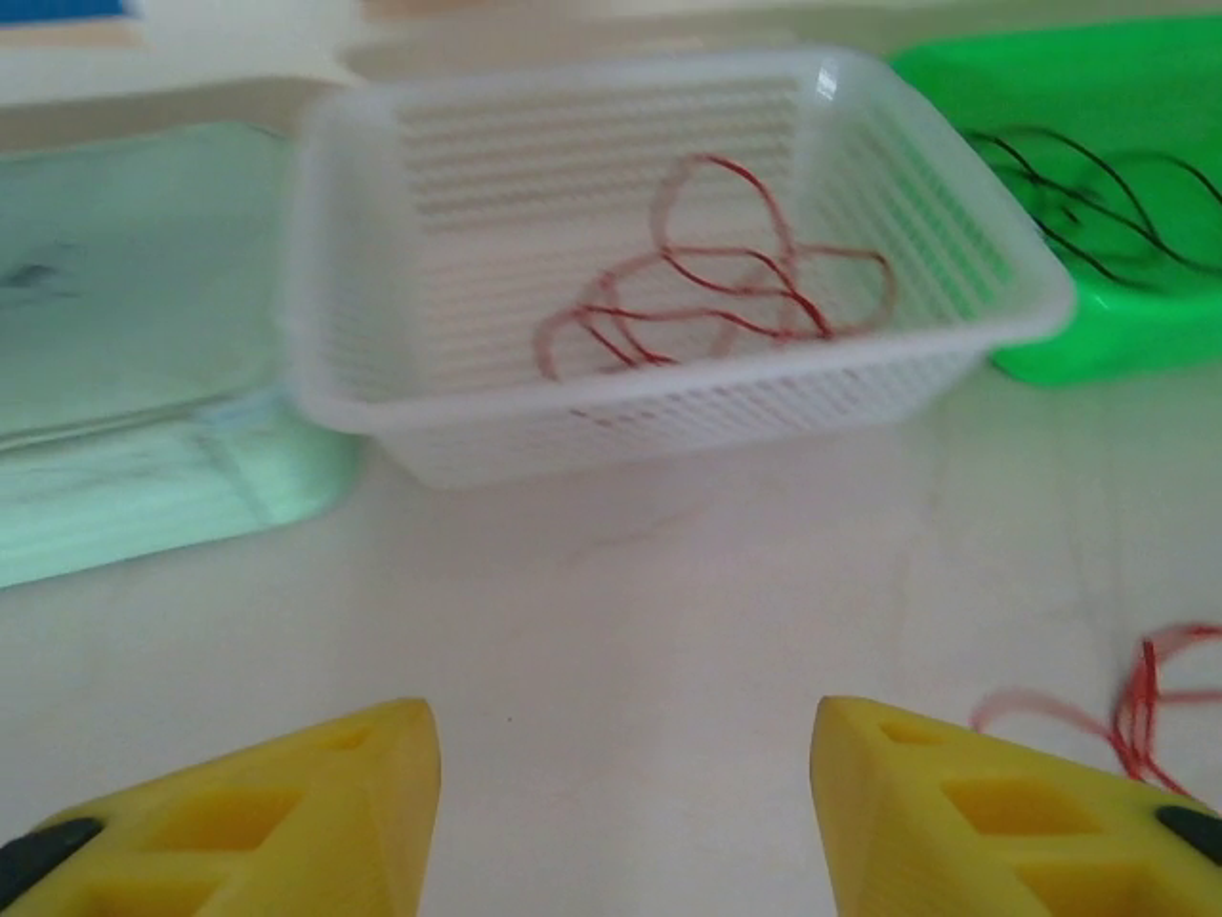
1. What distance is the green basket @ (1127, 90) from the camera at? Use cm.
54.5 cm
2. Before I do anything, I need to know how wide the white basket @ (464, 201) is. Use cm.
34.6 cm
